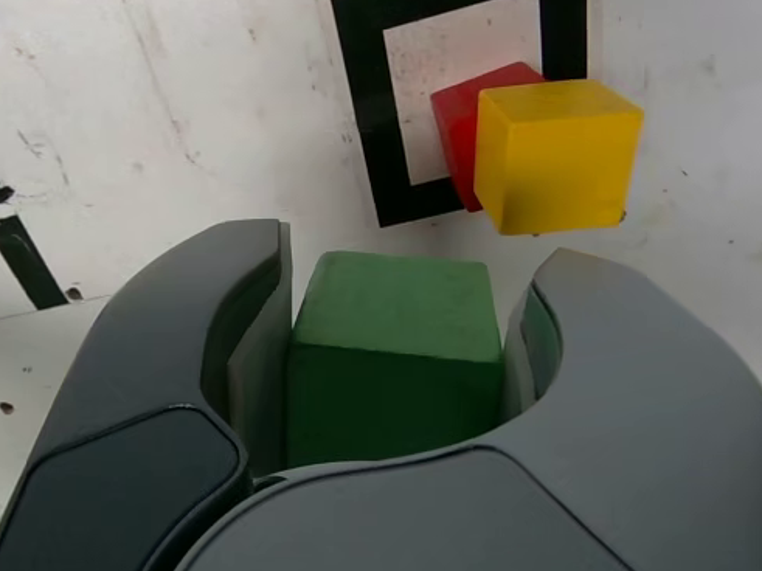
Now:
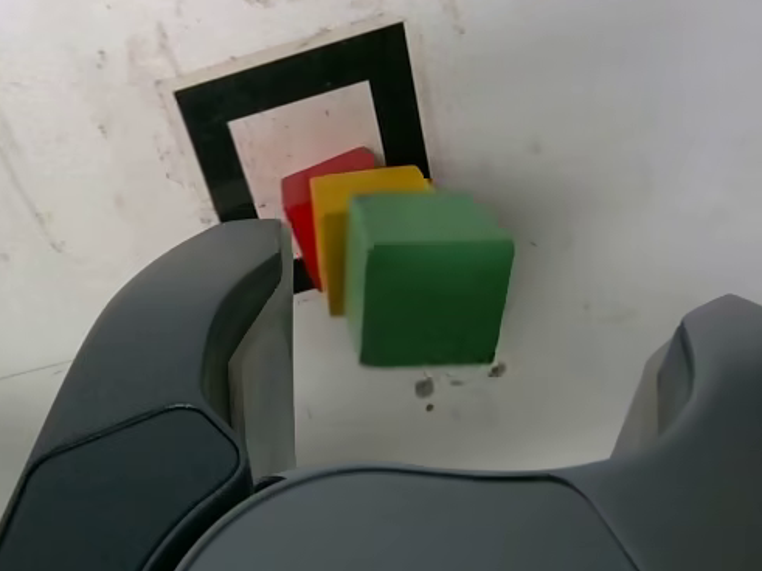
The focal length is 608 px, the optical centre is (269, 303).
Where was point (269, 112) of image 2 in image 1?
[428, 20]
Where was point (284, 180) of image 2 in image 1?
[434, 96]
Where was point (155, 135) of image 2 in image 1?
[306, 42]
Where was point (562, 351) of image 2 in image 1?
[697, 286]
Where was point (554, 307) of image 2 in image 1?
[697, 240]
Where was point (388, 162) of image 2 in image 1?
[546, 77]
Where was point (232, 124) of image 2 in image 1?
[387, 33]
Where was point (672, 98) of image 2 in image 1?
out of view
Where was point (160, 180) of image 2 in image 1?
[305, 91]
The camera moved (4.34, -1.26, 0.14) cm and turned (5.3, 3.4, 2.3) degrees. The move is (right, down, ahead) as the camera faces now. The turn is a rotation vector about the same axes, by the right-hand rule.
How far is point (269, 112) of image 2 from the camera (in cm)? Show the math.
Same point in image 1: (428, 20)
Lens distortion: small
With the camera's turn undone = (428, 20) rotated by (-5.3, -3.4, -2.3) degrees = (375, 84)
Disparity in x = 375 − 269 = 106 px
Pixels from centre = 375 − 269 = 106 px
Depth = (focal length × move right − pixels from centre × move ahead) ÷ disparity = (608 × 4.34 − 106 × 0.14) ÷ 106 = (2638.72 − 14.84) ÷ 106 = 2623.88 ÷ 106 = 24.8 cm
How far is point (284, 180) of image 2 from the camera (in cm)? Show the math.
Same point in image 1: (434, 96)
Lens distortion: small
With the camera's turn undone = (434, 96) rotated by (-5.3, -3.4, -2.3) degrees = (385, 154)
Disparity in x = 385 − 284 = 101 px
Pixels from centre = 385 − 269 = 116 px
Depth = (focal length × move right − pixels from centre × move ahead) ÷ disparity = (608 × 4.34 − 116 × 0.14) ÷ 101 = (2638.72 − 16.24) ÷ 101 = 2622.48 ÷ 101 = 26.0 cm
